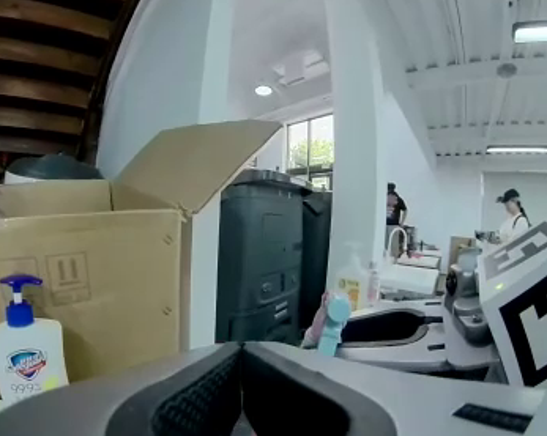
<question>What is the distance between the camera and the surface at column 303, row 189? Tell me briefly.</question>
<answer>Its depth is about 113.5 cm.</answer>
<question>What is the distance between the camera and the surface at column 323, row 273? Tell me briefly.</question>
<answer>Its depth is about 140.6 cm.</answer>
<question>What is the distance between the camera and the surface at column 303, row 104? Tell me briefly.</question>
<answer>Its depth is about 466.7 cm.</answer>
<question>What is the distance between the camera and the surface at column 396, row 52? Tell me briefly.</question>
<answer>Its depth is about 202.3 cm.</answer>
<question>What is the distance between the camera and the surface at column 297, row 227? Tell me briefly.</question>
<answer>Its depth is about 115.1 cm.</answer>
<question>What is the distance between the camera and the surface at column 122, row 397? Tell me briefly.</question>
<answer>Its depth is about 5.1 cm.</answer>
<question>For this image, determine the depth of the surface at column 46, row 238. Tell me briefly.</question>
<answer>That's 19.8 cm.</answer>
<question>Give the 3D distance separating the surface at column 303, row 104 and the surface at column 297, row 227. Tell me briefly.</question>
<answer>Roughly 427.0 cm in a straight line.</answer>
